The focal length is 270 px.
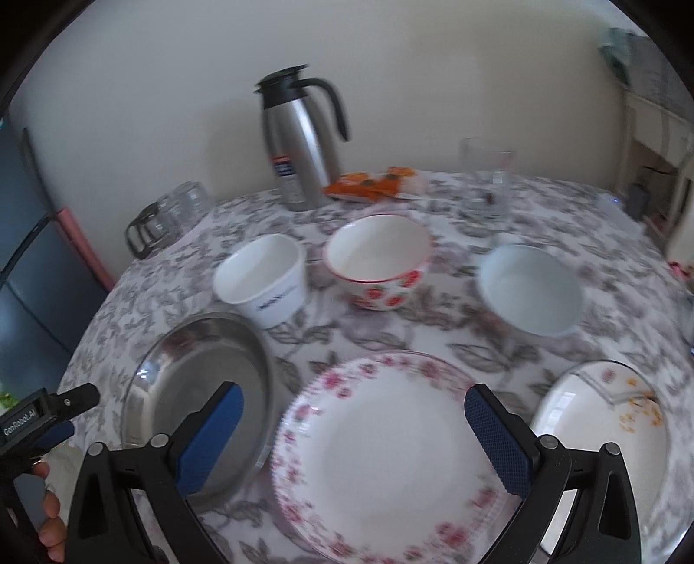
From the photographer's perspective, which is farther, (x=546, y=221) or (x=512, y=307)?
(x=546, y=221)

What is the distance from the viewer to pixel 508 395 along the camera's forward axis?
0.20m

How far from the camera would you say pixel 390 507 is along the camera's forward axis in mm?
158

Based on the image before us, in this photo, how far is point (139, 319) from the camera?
1.261 ft

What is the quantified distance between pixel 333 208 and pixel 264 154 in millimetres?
283

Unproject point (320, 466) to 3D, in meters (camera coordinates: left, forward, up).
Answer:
(0.026, 0.189, -0.131)

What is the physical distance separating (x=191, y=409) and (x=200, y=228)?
46.9cm

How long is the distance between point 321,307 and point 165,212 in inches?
19.51

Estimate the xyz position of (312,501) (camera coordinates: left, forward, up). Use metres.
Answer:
(0.031, 0.167, -0.154)

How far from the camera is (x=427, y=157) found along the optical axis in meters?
0.50

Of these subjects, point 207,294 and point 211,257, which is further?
point 211,257

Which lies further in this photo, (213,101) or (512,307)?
(213,101)

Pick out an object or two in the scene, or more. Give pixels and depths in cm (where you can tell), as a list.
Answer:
- white bowl (265, 282)
- pale bowl (531, 289): 23.2 cm
- pink-flowered plate (386, 451): 18.9 cm
- strawberry bowl (380, 260): 33.7 cm

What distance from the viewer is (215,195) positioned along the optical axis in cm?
65.3

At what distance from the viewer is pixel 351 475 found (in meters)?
0.18

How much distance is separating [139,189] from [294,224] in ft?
2.35

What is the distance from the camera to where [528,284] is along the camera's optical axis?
0.23m

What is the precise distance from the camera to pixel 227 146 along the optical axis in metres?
0.54
